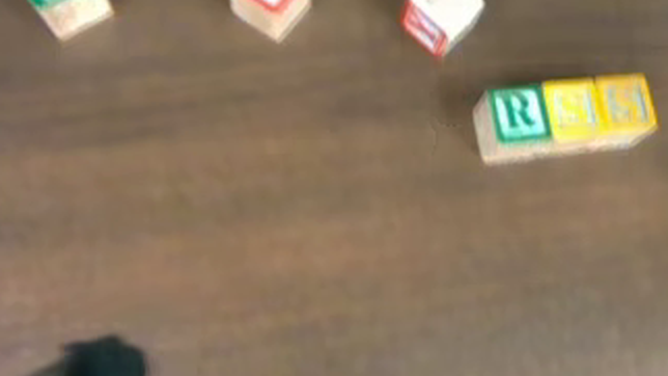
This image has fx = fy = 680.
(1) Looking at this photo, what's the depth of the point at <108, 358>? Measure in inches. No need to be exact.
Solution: 4
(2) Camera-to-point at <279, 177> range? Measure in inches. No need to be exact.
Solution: 14
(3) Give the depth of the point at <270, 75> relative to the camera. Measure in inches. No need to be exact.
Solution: 14
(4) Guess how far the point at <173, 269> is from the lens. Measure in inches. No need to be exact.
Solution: 13
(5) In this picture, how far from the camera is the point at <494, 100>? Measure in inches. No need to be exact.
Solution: 13
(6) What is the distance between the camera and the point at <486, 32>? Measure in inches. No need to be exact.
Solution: 15
